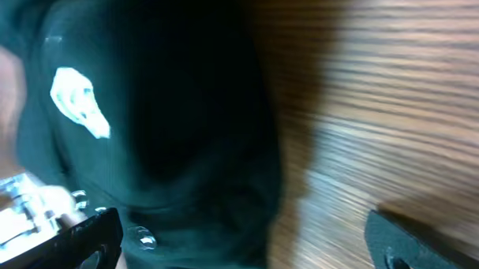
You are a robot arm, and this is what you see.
Tell me whether the black fabric at (x=183, y=169) or the small white logo is closer to the end effector's fingertips. Answer in a sentence.
=> Closest is the black fabric.
